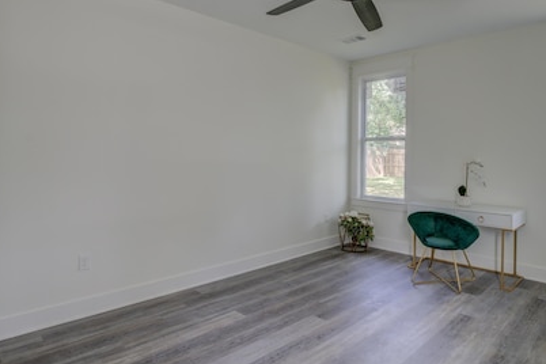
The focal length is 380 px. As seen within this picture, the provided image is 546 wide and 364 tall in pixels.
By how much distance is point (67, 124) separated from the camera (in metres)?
3.13

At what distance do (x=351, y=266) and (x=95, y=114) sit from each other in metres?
2.96

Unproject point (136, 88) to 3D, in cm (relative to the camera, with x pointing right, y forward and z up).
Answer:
(-114, 342, 81)

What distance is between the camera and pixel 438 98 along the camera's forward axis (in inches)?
168

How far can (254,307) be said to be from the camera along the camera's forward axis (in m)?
3.29

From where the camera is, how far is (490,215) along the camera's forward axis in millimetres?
3515

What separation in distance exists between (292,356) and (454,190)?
282 cm

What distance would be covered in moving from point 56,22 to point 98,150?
993 mm

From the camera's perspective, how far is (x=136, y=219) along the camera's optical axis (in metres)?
3.51

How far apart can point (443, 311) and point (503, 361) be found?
0.77 meters

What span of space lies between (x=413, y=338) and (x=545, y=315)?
1.22 meters

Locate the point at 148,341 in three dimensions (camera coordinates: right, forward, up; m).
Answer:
(-0.82, 2.83, -1.09)

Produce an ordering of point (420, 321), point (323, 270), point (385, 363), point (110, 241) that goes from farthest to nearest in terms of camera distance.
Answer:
point (323, 270) > point (110, 241) > point (420, 321) > point (385, 363)

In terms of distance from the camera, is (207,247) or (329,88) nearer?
(207,247)

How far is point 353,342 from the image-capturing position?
260cm

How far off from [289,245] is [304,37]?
2502mm

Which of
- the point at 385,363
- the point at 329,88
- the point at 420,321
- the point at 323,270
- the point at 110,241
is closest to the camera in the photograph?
the point at 385,363

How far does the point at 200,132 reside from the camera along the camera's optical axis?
3832 millimetres

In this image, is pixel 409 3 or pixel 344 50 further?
pixel 344 50

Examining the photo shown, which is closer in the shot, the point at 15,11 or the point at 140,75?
the point at 15,11

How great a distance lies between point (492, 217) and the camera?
3.51 meters

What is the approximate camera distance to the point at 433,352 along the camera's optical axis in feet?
7.89

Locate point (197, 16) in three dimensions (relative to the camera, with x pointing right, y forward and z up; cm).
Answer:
(-70, 370, 161)
